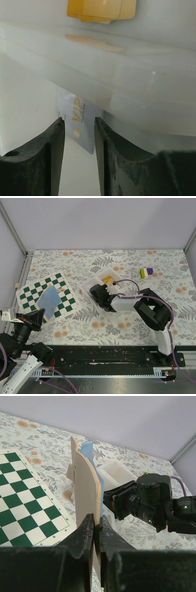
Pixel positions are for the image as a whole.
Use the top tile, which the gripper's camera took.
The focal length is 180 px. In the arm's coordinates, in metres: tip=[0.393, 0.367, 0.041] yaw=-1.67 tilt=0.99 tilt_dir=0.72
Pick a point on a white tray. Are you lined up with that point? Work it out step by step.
White tray: pixel (150, 81)
Spot straight below the gripper: (97, 115)
Error right in the image ≈ 0.081 m
Error up in the image ≈ 0.048 m
Image right, in the arm's axes = (cos(yaw), sin(yaw)) = (cos(-1.67), sin(-1.67)) = (-0.099, -0.995)
Image up, in the arm's axes = (-sin(yaw), cos(yaw)) = (0.995, -0.099)
Move = error right × image right + error up × image up = 0.081 × (-0.099, -0.995) + 0.048 × (0.995, -0.099) = (0.040, -0.085) m
Goal = tip + move = (0.393, 0.367) + (0.040, -0.085) = (0.433, 0.282) m
Distance to move = √(0.040² + (-0.085)²) = 0.094 m
Lined up (within 0.02 m)? 0.094 ≥ 0.02, so no
